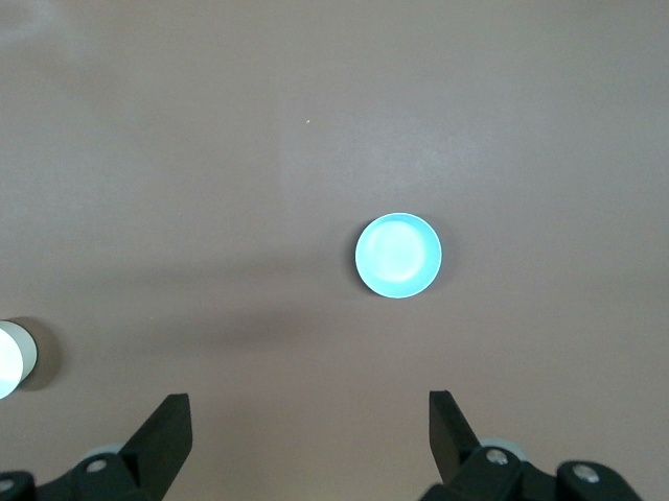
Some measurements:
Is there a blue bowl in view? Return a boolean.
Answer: True
